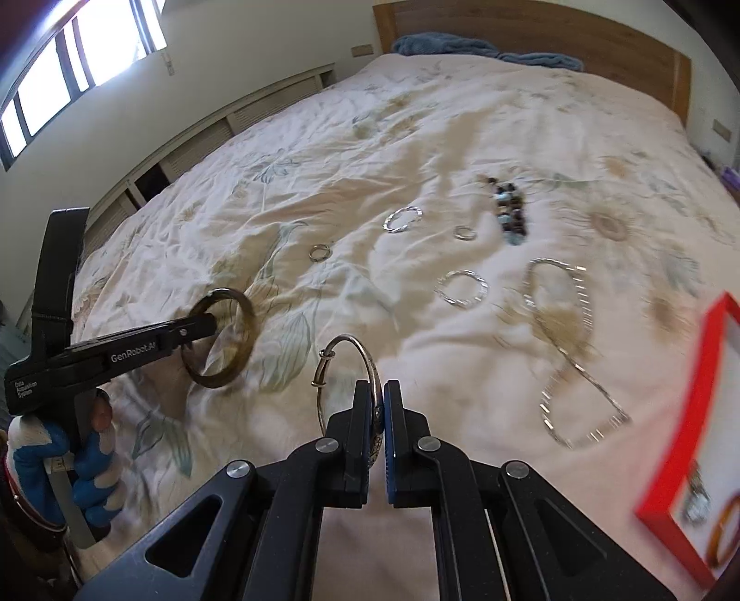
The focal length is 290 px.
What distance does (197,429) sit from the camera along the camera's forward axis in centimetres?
18.5

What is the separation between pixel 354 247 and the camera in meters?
0.262

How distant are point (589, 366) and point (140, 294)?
0.496 metres

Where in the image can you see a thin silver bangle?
[324,365]

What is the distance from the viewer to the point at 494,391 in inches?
6.42

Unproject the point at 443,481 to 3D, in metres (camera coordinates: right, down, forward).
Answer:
(0.017, 0.043, 0.064)

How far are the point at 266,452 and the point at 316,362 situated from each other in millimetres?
74

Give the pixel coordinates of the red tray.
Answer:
(694, 398)

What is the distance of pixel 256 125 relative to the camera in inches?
31.26

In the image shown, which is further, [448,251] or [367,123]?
[367,123]

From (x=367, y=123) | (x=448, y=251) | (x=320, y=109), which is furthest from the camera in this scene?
(x=320, y=109)

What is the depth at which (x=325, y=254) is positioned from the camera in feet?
0.865

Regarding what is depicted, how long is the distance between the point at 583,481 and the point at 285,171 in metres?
0.482

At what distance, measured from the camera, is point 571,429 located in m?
0.136

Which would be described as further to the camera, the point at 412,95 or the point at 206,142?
the point at 206,142

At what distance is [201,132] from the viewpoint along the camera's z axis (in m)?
1.051

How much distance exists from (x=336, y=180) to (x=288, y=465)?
0.301m

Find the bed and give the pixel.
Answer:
(278,152)

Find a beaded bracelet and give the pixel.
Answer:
(511, 212)

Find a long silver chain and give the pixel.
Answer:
(568, 358)

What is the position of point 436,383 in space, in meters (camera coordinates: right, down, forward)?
(0.038, 0.043, 0.173)

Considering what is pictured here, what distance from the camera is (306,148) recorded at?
40.8 centimetres
